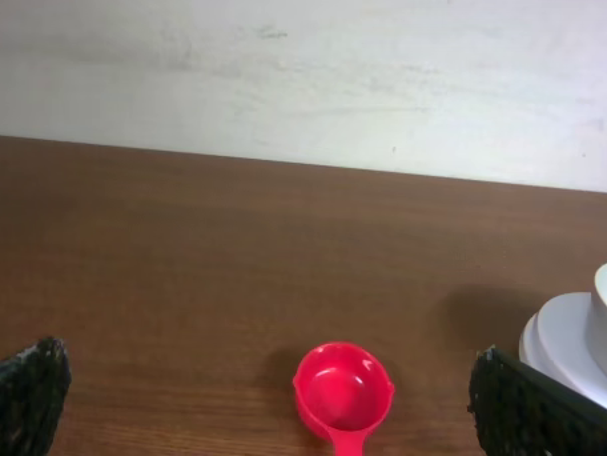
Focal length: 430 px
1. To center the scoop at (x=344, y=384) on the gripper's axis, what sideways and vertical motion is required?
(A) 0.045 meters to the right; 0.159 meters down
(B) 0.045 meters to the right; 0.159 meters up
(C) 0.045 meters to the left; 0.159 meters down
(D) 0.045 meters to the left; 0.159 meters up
A
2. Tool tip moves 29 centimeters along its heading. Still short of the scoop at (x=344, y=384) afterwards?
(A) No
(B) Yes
A
